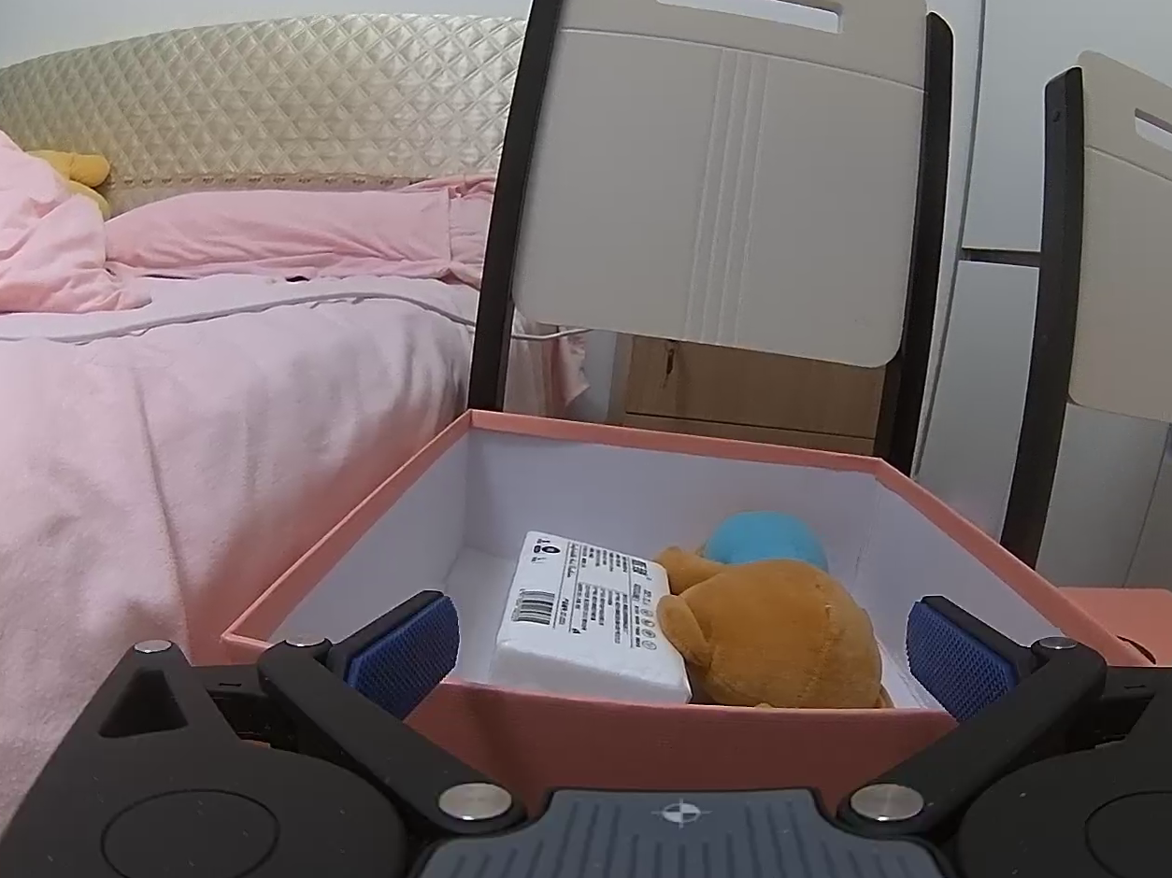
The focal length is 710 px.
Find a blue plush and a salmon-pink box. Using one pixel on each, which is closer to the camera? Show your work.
Blue plush: at (746, 537), depth ≈ 44.0 cm
Salmon-pink box: at (518, 730), depth ≈ 16.8 cm
Depths: 16.8 < 44.0
Closer: salmon-pink box
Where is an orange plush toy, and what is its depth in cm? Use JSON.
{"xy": [772, 633], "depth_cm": 31.8}
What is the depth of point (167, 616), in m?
0.16
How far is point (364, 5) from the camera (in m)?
1.11
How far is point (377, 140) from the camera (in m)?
1.11
